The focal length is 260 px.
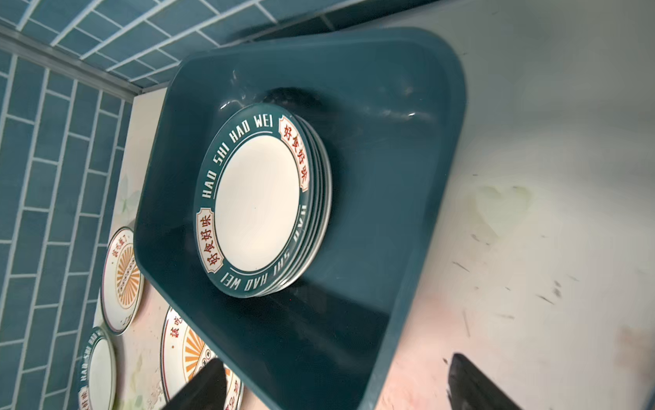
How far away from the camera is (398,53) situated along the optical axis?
0.566 ft

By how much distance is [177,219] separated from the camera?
1.166 ft

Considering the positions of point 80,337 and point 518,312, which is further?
point 80,337

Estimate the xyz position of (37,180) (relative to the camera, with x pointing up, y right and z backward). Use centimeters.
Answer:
(4.5, -57.9, -54.1)

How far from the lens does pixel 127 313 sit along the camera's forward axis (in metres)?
0.476

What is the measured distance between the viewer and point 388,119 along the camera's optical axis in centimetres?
23.3

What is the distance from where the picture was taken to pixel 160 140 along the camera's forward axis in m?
0.332

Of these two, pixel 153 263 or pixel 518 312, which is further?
pixel 153 263

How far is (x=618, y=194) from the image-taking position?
0.496 ft

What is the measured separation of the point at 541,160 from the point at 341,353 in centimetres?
20.1

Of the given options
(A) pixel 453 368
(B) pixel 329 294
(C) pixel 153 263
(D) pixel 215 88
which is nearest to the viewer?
(A) pixel 453 368

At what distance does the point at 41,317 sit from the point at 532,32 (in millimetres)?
899

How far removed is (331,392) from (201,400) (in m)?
0.132

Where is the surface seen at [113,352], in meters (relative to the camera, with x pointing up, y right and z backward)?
(-0.252, -0.389, -0.472)

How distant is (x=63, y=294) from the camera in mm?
580

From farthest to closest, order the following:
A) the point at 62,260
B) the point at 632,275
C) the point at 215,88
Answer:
1. the point at 62,260
2. the point at 215,88
3. the point at 632,275

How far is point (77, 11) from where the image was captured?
40.0 cm

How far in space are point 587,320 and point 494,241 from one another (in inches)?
2.47

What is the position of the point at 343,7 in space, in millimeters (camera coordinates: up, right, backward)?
(192, 17, -286)

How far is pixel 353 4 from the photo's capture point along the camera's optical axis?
279mm

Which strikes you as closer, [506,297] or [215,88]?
[506,297]

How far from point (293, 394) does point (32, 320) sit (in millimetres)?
699

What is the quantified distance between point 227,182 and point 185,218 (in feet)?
0.330
